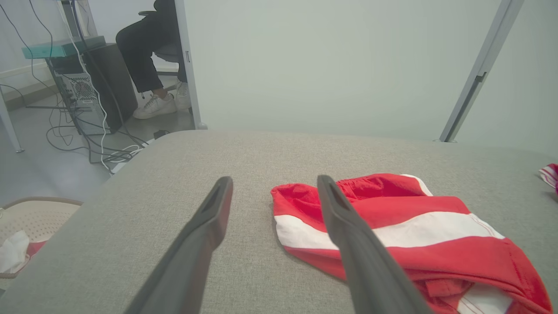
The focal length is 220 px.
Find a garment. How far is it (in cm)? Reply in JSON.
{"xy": [471, 273], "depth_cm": 18.7}
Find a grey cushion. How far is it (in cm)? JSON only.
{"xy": [84, 276], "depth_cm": 23.0}
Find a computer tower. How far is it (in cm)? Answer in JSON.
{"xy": [103, 60], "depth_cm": 119.1}
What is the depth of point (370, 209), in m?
0.256
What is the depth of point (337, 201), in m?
0.088
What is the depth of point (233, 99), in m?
0.811
